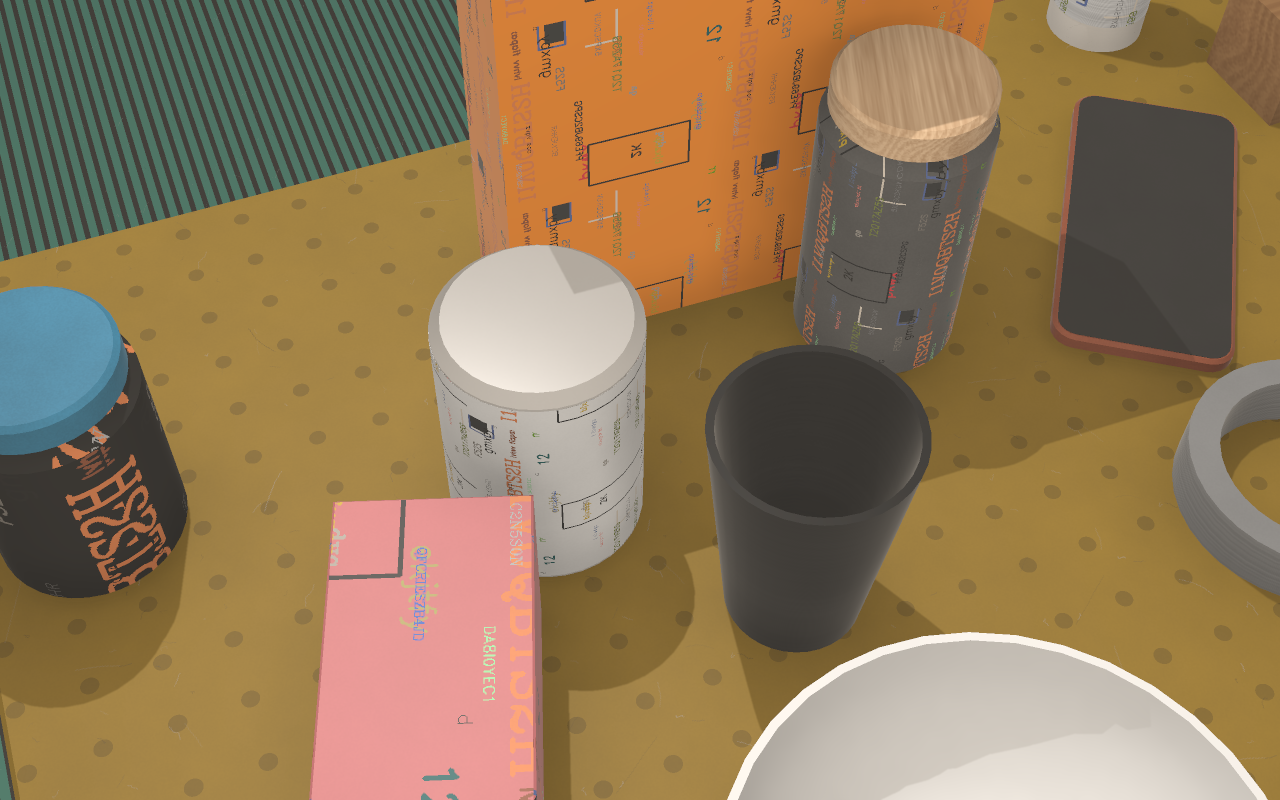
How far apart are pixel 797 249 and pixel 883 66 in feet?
0.395

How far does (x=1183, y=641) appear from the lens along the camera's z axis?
604 mm

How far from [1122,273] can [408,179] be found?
320mm

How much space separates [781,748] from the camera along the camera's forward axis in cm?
52.2

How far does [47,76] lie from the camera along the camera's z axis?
2.064 metres

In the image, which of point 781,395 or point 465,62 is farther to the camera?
point 465,62

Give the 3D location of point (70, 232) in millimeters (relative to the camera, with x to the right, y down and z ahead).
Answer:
(-659, -194, 1897)

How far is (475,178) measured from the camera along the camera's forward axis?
66.9cm

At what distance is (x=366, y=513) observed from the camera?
0.544 metres

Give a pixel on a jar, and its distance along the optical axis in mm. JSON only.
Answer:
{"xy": [896, 193], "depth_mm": 593}

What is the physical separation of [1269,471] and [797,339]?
0.196 meters

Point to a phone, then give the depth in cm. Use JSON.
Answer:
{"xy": [1148, 235], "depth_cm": 72.1}

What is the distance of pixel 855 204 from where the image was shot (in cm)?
60.6

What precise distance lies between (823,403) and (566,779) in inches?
6.23

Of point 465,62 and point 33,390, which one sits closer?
point 33,390

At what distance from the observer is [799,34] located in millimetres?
604

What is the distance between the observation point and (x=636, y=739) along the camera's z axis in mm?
577

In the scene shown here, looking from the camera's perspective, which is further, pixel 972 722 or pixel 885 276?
pixel 885 276

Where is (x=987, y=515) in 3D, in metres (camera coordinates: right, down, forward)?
(0.135, 0.045, 0.638)
